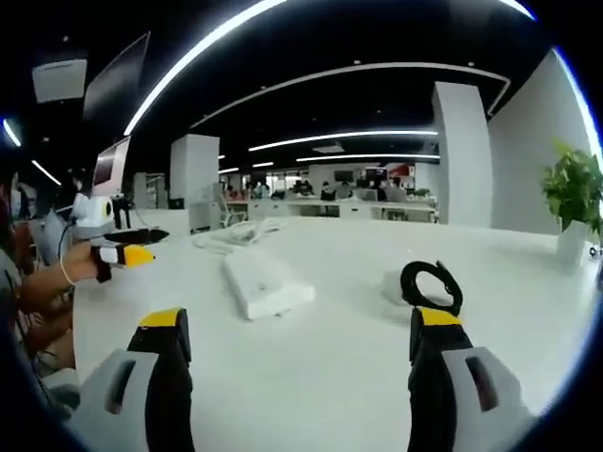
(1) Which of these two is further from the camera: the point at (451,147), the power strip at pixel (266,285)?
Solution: The point at (451,147)
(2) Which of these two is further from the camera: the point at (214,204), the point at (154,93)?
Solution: The point at (214,204)
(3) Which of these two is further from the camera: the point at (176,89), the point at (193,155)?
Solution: The point at (193,155)
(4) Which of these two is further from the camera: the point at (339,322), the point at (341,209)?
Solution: The point at (341,209)
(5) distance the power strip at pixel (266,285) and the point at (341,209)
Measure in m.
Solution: 2.30 m
